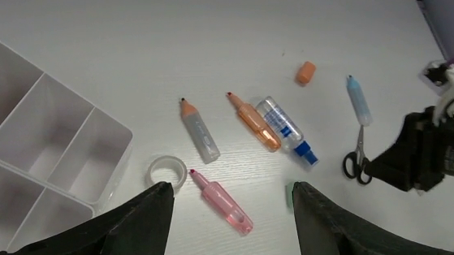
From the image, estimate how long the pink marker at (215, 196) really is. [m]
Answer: Somewhere around 0.115 meters.
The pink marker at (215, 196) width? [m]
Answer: I'd estimate 0.027 meters.
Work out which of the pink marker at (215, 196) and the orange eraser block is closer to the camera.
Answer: It's the pink marker.
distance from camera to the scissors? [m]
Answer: 0.551 meters from the camera.
